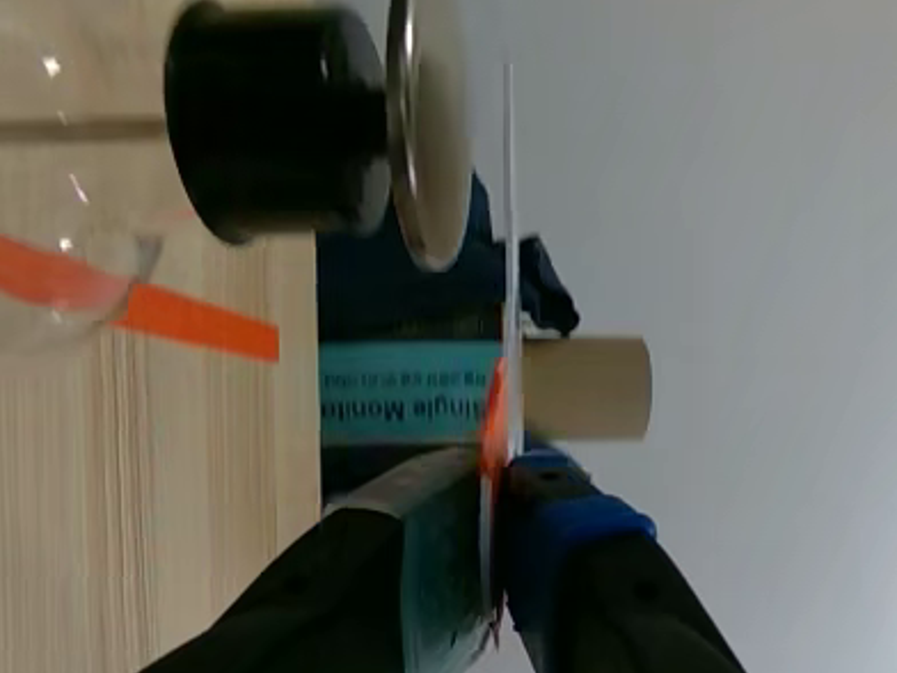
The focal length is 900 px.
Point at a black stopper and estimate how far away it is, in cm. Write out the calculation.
Pixel: (275, 90)
Edge pixels: (269, 10), (283, 229)
Apparent span = √((283 − 269)² + (229 − 10)²) = 219 px
Physical span ≈ 3.3 cm
Depth = focal length × physical span / apparent span = 900 × 3.3 / 219 = 13.6 cm
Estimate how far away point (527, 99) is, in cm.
105.2
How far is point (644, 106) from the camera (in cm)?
105.3
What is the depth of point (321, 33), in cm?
13.6
